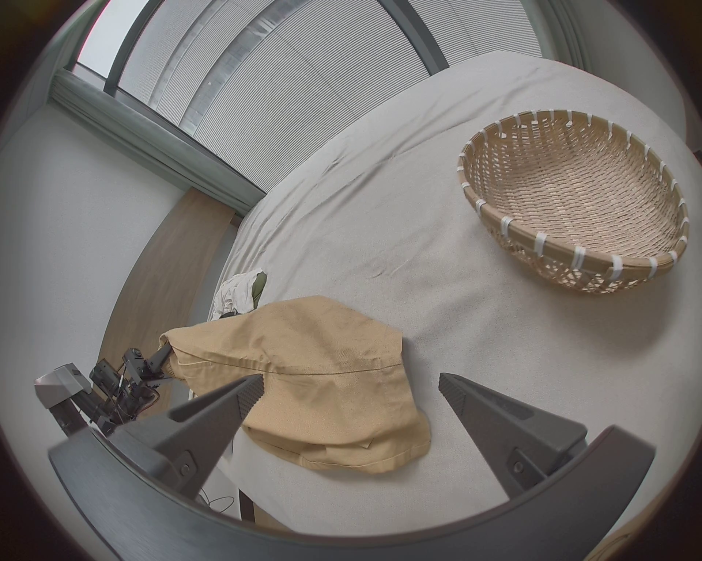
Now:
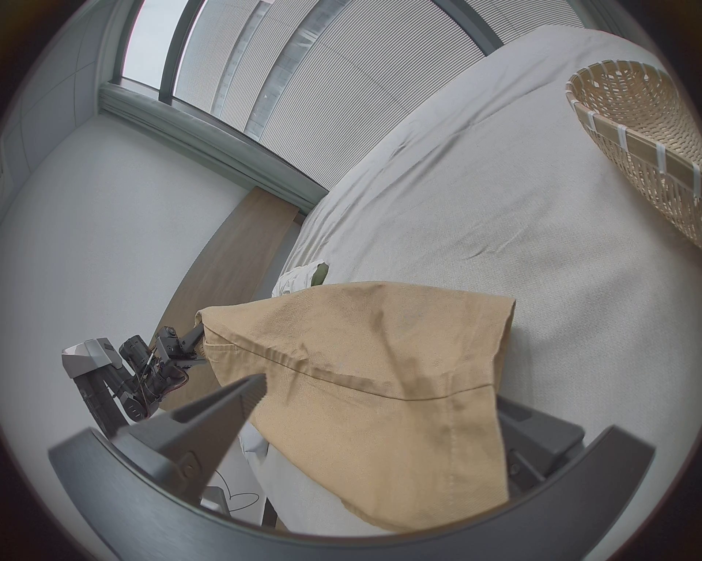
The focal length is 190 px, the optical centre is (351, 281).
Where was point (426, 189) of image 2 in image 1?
[348, 214]
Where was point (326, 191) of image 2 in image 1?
[263, 193]
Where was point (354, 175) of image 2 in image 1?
[291, 182]
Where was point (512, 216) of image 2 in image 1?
[405, 247]
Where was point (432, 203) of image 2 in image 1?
[352, 228]
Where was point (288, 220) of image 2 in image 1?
[224, 223]
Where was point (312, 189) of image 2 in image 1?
[248, 191]
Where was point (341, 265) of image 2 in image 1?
[278, 276]
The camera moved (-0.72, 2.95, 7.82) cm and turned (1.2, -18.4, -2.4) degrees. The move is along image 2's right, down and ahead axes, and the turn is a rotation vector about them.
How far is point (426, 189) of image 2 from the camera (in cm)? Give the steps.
In image 1: (348, 214)
Lens distortion: too large to triangulate
Depth ~ 31.4 cm
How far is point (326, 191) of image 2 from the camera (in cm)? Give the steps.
In image 1: (263, 193)
Lens distortion: too large to triangulate
Depth ~ 125.8 cm
